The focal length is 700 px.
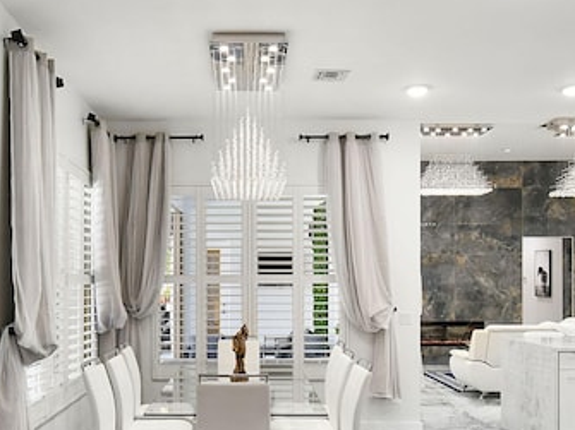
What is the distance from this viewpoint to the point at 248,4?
12.0 ft

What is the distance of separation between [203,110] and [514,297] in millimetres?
6311

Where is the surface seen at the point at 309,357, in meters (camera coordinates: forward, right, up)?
(6.06, 0.19, -1.24)

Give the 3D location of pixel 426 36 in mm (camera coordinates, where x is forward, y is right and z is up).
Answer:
(4226, 800, 1033)

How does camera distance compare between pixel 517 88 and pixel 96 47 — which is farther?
pixel 517 88

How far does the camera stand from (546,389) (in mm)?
5595

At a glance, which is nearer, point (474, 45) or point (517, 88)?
point (474, 45)

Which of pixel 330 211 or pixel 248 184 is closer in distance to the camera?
pixel 248 184

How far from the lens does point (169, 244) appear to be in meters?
6.01

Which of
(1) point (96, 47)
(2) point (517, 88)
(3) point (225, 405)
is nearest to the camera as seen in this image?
(3) point (225, 405)

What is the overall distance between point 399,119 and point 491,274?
4950 millimetres

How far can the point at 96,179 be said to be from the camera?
18.2ft

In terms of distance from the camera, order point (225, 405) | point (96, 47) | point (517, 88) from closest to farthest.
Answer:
1. point (225, 405)
2. point (96, 47)
3. point (517, 88)

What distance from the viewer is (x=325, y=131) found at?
6216 mm

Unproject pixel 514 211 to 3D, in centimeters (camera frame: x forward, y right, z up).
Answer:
(1041, 325, 4)

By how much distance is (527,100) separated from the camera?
579 centimetres

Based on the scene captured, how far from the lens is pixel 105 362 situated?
411 centimetres

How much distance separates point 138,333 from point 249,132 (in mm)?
2250

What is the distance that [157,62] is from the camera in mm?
4553

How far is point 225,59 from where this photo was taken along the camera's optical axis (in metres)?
4.31

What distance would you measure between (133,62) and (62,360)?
80.8 inches

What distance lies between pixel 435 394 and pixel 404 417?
2321 mm

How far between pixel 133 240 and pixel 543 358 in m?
3.47
